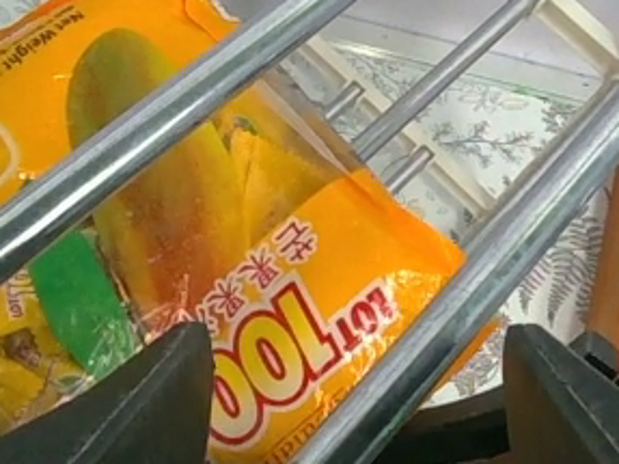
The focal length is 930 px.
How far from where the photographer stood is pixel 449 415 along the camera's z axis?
0.251 metres

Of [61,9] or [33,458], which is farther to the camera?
[61,9]

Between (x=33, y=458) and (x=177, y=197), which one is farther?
(x=177, y=197)

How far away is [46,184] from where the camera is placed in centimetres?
14.9

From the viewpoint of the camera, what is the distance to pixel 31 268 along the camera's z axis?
0.253 meters

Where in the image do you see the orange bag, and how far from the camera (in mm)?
(160, 206), 263 mm

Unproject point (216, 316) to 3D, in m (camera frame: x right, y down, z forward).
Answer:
(-0.025, 0.023, 0.257)

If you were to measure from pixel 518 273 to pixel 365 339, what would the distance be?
9.9 cm

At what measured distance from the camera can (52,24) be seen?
259mm

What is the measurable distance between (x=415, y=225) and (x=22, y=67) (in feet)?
0.380

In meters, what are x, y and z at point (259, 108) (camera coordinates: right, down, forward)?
(-0.014, -0.036, 0.273)

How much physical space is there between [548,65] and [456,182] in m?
0.125

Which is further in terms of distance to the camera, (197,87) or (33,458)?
(197,87)

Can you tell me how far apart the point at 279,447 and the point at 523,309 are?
338 mm

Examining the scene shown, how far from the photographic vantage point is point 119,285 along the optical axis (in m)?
0.257

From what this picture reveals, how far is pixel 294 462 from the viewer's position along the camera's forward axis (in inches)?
5.69

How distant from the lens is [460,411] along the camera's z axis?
0.822ft

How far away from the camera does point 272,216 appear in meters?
0.266
